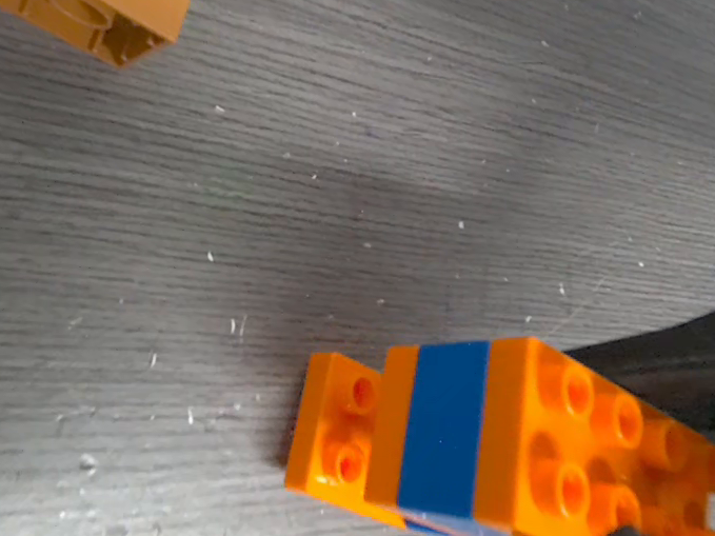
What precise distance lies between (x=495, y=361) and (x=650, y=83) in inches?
7.10

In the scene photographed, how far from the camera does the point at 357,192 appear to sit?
0.640ft

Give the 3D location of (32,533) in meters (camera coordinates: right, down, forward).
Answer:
(-0.069, 0.052, 0.145)

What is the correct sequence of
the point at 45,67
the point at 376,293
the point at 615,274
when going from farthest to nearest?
1. the point at 615,274
2. the point at 376,293
3. the point at 45,67

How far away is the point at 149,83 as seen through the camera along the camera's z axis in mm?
156

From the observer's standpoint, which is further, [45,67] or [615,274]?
[615,274]

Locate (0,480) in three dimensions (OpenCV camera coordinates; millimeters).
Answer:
(-74, 41, 140)

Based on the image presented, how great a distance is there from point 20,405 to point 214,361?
0.046 meters

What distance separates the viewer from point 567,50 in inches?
9.82

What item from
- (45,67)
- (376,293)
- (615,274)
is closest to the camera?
(45,67)

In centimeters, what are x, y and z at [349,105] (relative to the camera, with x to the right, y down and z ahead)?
(-0.3, -4.2, 19.2)

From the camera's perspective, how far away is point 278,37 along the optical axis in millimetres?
177

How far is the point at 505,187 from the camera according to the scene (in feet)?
0.762

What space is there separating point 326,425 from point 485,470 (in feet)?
0.170

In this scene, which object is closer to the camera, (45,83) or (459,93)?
(45,83)

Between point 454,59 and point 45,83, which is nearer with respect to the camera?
point 45,83

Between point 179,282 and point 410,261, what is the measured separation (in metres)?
0.072

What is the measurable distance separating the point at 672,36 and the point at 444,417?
207 millimetres

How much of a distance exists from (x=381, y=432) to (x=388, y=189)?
0.223ft

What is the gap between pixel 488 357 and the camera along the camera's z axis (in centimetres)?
14.4

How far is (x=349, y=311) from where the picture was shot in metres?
0.195

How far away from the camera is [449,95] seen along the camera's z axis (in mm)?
216

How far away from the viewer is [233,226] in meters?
0.172
